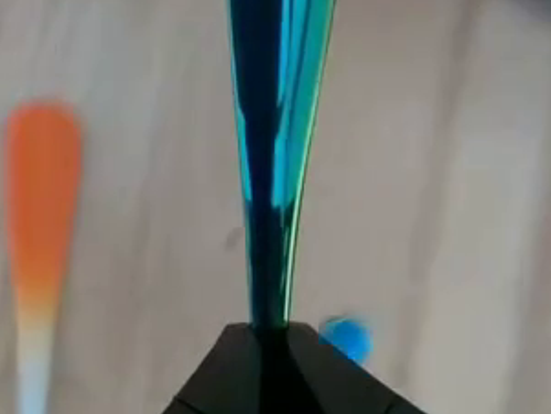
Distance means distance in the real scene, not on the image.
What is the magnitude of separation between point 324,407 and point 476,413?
0.149 meters

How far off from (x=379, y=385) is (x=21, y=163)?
0.111 m

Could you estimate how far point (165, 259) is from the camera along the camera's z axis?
0.163m

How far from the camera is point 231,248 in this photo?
17.1 centimetres

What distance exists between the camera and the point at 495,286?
20.6cm

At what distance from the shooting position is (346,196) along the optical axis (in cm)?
18.6

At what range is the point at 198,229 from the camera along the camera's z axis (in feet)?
0.549

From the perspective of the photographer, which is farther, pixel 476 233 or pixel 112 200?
pixel 476 233

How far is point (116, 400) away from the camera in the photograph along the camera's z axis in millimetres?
155

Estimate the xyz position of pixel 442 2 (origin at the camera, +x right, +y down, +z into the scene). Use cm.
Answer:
(5.3, -6.6, 20.3)

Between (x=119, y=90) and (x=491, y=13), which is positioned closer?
(x=119, y=90)

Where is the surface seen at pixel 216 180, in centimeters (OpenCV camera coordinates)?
(-1.7, -0.7, 17.0)

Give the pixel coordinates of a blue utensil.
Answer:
[279, 107]

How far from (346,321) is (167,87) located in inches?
3.47

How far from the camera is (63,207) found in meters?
0.152

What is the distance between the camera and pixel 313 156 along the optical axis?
0.182 m

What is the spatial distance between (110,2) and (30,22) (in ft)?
0.074
